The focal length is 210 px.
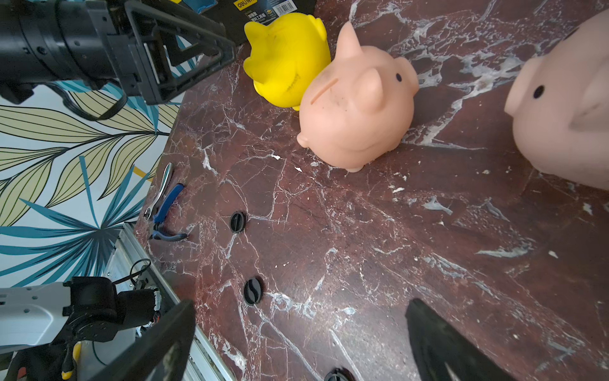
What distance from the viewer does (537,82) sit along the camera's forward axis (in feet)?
0.46

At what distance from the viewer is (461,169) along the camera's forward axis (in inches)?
8.44

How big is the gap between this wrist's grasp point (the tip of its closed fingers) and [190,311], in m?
0.05

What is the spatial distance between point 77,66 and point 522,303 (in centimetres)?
42.1

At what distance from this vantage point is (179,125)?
0.58 m

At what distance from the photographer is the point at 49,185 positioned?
50.3cm

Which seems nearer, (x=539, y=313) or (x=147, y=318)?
(x=539, y=313)

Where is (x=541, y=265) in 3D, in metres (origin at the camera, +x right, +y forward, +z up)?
(0.195, 0.172, -0.059)

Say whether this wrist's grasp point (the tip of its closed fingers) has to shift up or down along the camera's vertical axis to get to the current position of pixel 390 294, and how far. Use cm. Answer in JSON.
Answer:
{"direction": "down", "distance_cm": 5.4}

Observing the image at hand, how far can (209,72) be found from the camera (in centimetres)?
20.1

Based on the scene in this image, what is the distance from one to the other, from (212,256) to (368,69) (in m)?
0.37

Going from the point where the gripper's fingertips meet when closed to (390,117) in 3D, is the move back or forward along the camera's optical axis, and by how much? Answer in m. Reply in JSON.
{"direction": "forward", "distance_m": 0.091}

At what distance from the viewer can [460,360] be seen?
0.07 meters

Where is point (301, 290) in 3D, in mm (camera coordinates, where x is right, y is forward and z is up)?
(3, 282, -126)

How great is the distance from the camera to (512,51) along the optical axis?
212 millimetres

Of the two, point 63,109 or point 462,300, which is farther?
point 63,109

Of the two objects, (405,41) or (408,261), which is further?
(405,41)

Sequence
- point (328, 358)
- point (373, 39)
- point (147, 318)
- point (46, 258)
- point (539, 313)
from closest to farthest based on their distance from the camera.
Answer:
1. point (539, 313)
2. point (328, 358)
3. point (373, 39)
4. point (147, 318)
5. point (46, 258)

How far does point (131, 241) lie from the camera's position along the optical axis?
1.926 feet

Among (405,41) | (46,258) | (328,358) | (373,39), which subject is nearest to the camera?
(328,358)

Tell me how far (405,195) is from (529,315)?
128mm

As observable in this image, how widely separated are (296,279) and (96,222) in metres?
0.64

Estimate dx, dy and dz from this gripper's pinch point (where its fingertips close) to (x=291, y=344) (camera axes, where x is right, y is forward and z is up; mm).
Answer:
(-10, 178, -135)

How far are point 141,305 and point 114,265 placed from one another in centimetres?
29.7

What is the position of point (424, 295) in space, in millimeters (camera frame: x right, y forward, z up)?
(123, 209, -99)

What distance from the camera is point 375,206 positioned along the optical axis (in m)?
0.25
